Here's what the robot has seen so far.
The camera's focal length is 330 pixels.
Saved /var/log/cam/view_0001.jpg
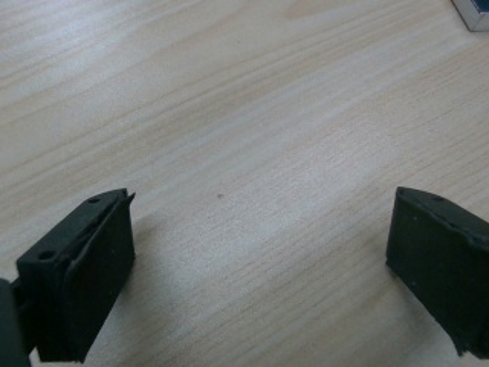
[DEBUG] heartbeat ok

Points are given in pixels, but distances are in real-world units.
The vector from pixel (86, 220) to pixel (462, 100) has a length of 13.9 cm.
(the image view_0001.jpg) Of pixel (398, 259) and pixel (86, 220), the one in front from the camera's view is pixel (86, 220).
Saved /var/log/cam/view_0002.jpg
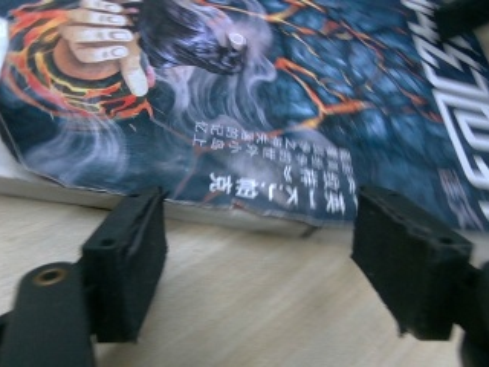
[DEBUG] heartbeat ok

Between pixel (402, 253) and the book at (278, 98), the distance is 9.1 cm.
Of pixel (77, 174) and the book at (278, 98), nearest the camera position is pixel (77, 174).
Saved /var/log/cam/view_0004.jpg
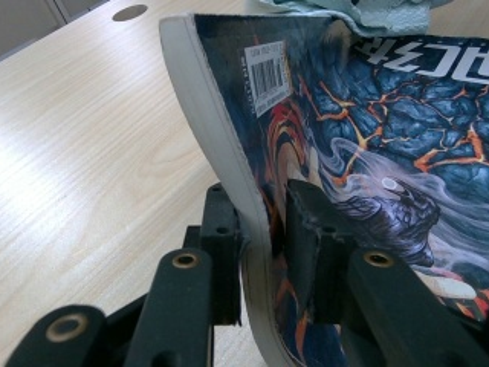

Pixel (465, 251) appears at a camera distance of 12.9 cm.
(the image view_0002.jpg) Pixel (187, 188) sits 11.3 cm from the camera.
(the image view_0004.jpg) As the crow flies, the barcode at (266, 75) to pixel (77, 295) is 15.0 cm.
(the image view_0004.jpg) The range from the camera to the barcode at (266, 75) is 10.3 cm.
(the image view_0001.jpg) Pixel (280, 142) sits 12.1 cm from the camera.
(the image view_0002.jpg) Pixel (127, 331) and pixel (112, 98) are 8.8 cm apart.
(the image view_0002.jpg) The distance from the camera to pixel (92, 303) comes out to 6.4 cm.
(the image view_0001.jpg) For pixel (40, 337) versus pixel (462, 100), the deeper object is pixel (462, 100).
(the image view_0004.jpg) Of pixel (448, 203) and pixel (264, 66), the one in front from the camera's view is pixel (264, 66).
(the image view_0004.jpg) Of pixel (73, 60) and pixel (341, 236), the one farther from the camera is pixel (73, 60).
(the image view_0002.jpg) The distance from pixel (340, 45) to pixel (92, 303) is 16.9 cm.
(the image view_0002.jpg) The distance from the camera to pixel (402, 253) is 7.5 cm.
